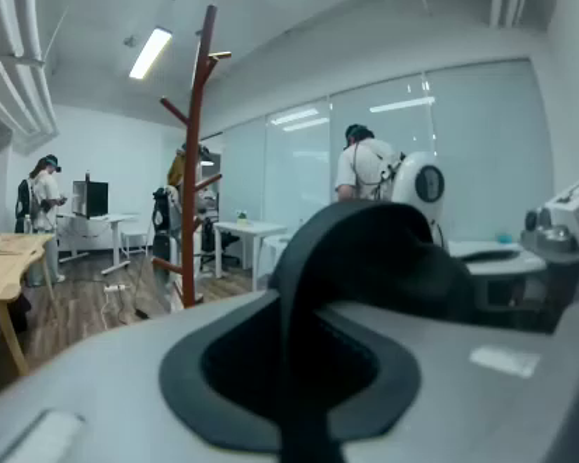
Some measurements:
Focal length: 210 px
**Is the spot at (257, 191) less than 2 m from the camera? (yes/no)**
No

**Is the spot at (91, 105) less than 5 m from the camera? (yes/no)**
Yes

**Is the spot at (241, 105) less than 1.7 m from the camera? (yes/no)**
No

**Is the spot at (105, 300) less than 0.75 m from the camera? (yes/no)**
No

